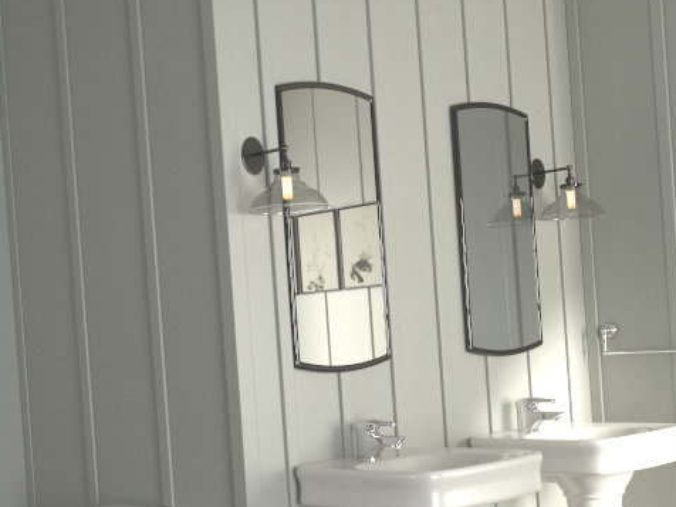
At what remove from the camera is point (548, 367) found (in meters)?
4.61

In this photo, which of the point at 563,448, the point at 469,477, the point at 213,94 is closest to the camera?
the point at 469,477

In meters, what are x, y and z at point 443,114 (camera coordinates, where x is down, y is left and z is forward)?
(-0.46, -0.35, 4.30)

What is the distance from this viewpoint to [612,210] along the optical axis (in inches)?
187

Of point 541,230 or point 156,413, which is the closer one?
point 156,413

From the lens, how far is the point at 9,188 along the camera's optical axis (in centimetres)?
438

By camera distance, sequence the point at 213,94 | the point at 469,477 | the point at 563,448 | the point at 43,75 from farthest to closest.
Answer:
1. the point at 43,75
2. the point at 563,448
3. the point at 213,94
4. the point at 469,477

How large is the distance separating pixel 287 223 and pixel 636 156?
5.21 ft

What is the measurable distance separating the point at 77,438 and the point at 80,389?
165mm

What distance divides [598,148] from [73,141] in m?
1.96

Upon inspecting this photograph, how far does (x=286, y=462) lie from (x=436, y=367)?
0.75 metres

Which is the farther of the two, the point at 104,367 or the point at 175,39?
the point at 104,367

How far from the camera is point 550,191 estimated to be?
4708mm

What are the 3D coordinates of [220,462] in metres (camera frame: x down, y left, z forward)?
(0.61, 0.34, 3.60)

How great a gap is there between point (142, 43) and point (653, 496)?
8.02 ft

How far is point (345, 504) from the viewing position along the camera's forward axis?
3461 mm

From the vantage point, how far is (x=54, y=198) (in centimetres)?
419

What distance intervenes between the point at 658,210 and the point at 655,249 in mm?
138

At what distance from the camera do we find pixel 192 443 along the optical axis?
3.69m

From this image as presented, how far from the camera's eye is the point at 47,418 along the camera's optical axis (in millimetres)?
4239

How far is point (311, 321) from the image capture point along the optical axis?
3.74m

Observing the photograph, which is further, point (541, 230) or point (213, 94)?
point (541, 230)

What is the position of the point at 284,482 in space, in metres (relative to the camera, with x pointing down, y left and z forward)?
(0.67, 0.16, 3.62)
